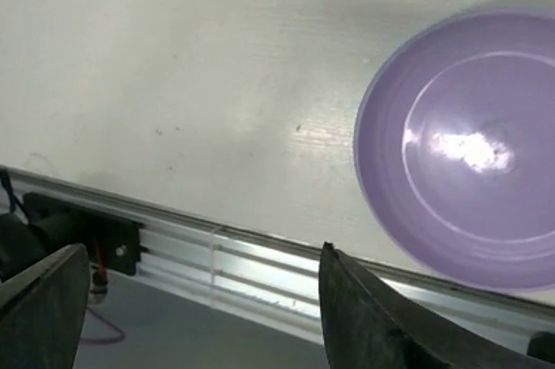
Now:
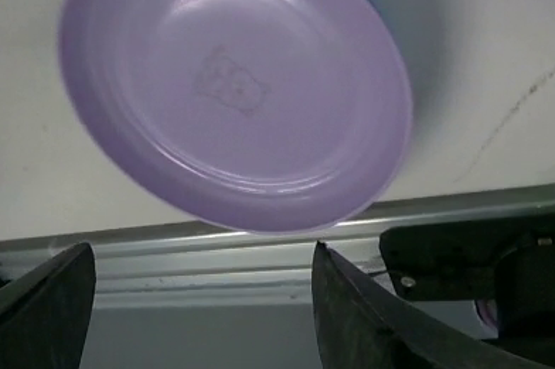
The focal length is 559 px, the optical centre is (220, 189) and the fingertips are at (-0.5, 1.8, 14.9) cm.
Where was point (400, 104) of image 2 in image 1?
out of view
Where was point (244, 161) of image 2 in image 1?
[460, 219]
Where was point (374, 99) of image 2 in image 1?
out of view
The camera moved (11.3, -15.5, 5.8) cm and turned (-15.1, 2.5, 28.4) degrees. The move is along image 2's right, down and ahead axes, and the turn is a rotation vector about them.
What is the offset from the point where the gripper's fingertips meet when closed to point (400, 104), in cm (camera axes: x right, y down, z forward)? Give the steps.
In image 1: out of view, so can't triangulate
Depth ≈ 27.4 cm
Right of the camera = (x − centre x) × depth ÷ focal length = (400 − 220) × 27.4 ÷ 559 = 8.8 cm
Down from the camera = (y − centre y) × depth ÷ focal length = (104 − 189) × 27.4 ÷ 559 = -4.2 cm
From the fingertips = (right, down, depth) − fingertips = (8.8, -4.2, 27.4) − (-0.5, 1.8, 14.9) = (9.3, -6.0, 12.5) cm
Between the fingers? no
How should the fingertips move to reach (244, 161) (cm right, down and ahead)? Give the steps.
In image 1: (460, 219)
Lens distortion: small
Corrected for the turn = (460, 219) rotated by (15.1, -2.5, -28.4) degrees = (392, -40)
Parallax in y = -40 − 161 = -201 px
Pixels from centre = -40 − 189 = -229 px
Depth = (focal length × move down − pixels from centre × move ahead) ÷ parallax = (559 × (-15.5) − (-229) × 5.8) ÷ (-201) = (-8664.5 − (-1328.2)) ÷ (-201) = -7336.3 ÷ (-201) = 36.5 cm
Right of the camera = (x − centre x) × depth ÷ focal length = (244 − 220) × 36.5 ÷ 559 = 1.6 cm
Down from the camera = (y − centre y) × depth ÷ focal length = (161 − 189) × 36.5 ÷ 559 = -1.8 cm
From the fingertips = (right, down, depth) − fingertips = (1.6, -1.8, 36.5) − (-0.5, 1.8, 14.9) = (2.1, -3.6, 21.6) cm
Between the fingers? no
